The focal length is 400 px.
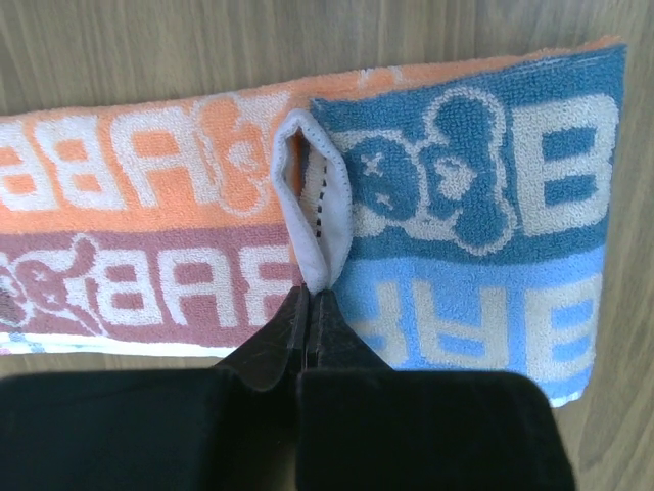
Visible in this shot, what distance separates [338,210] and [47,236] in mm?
158

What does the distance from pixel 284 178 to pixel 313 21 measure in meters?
0.064

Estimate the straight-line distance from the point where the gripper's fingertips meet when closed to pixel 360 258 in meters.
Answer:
0.023

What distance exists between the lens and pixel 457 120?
0.124 metres

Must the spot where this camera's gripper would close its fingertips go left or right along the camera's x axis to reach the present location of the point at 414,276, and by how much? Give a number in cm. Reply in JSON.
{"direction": "right", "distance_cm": 3.8}

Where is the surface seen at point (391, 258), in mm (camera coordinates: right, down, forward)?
(23, 3, 152)

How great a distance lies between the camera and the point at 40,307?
222 mm

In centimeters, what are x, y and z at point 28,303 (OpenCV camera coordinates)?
(-17.1, 2.9, 22.3)

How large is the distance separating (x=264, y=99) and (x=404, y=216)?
0.069m

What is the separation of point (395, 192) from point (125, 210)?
125 mm

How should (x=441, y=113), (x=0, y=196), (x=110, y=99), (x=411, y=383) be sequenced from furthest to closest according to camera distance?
1. (x=0, y=196)
2. (x=110, y=99)
3. (x=441, y=113)
4. (x=411, y=383)

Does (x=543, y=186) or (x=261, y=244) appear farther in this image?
(x=261, y=244)

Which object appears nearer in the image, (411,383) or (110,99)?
(411,383)

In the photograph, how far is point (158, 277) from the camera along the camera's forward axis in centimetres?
19.5

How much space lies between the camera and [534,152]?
0.405 ft

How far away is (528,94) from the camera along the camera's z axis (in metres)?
0.118

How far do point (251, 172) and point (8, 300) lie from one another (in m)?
0.175

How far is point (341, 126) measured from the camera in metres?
0.137

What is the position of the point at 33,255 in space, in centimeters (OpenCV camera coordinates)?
(-15.5, 0.2, 20.7)

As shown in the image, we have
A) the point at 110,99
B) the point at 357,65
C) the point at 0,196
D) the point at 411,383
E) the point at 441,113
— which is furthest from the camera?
the point at 0,196

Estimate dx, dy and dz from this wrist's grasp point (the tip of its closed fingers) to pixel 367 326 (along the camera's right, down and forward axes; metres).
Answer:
(0.021, 0.015, 0.015)

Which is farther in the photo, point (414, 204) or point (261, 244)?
point (261, 244)

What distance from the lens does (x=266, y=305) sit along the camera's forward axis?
189 millimetres

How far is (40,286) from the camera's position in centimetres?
21.5

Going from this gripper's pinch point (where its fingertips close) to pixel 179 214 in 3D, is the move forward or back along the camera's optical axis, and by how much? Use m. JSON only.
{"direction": "forward", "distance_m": 0.029}

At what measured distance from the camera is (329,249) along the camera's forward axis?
0.142m
